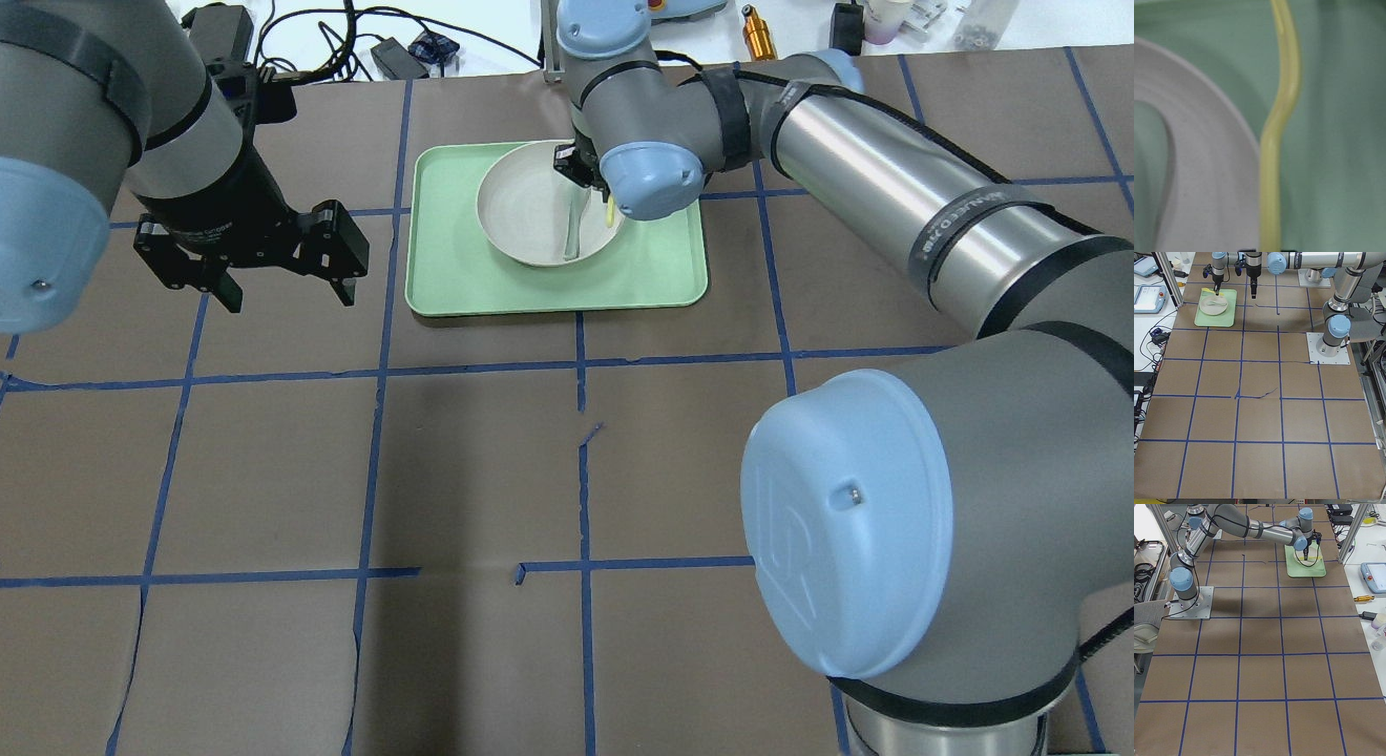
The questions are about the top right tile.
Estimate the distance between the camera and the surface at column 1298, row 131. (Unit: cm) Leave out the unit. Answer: 22.1
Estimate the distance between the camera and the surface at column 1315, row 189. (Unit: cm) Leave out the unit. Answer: 21.9
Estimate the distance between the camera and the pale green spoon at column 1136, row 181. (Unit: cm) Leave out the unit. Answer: 20.9
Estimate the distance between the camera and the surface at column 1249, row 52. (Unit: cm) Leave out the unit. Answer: 22.2
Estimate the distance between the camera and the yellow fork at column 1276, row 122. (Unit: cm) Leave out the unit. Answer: 15.9
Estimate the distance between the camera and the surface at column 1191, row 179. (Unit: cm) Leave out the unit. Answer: 21.3
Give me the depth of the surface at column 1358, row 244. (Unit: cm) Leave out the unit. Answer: 21.8
